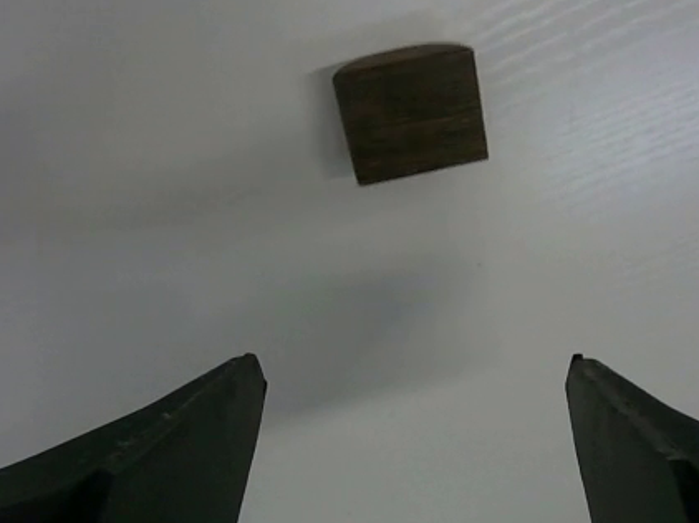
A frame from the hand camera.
Suppose you drive the end effector forward by 11 centimeters. Would you still come up short of the small dark cube? Answer: Nope.
